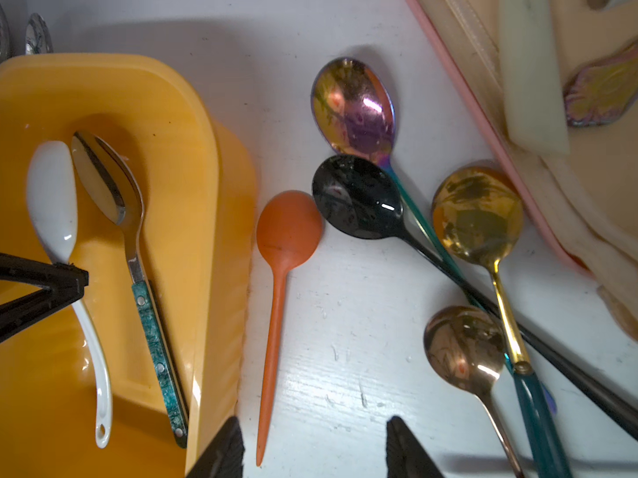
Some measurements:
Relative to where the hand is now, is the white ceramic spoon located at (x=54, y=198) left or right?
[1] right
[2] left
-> [2]
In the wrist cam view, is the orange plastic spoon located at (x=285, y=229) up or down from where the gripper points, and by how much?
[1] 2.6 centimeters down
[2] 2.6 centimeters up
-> [2]
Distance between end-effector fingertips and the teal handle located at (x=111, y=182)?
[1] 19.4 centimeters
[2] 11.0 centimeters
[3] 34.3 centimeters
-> [1]
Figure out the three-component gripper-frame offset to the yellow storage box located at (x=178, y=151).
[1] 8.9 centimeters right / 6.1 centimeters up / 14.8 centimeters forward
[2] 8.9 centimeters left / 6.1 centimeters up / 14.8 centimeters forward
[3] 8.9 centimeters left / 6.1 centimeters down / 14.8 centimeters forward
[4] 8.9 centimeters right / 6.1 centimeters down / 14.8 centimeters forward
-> [2]
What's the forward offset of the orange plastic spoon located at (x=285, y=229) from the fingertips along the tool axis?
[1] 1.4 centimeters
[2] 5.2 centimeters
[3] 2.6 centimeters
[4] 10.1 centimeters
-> [4]
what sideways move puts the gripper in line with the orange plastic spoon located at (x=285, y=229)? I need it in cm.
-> 1.5 centimeters left
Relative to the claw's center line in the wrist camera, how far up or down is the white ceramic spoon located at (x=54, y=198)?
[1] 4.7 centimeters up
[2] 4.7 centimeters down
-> [1]
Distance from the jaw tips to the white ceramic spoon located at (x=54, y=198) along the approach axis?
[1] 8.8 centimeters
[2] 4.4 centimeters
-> [1]
